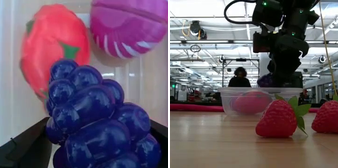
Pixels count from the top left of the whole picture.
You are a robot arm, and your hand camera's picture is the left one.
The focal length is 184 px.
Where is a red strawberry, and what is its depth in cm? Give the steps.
Pixel: (54, 46)
Opposite edges: (22, 70), (81, 21)
Span in the image = √((81 - 22)² + (70 - 21)²) = 77 px
Real span ≈ 4.9 cm
Depth = focal length × real span / span in the image = 184 × 4.9 / 77 = 11.7 cm
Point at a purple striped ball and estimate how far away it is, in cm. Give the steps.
Pixel: (130, 18)
Opposite edges: (90, 24), (167, 24)
Span in the image = 167 - 90 = 77 px
Real span ≈ 4.9 cm
Depth = focal length × real span / span in the image = 184 × 4.9 / 77 = 11.7 cm
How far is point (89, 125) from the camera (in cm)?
7.2
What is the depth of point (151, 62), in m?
0.15
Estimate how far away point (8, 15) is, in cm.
15.8
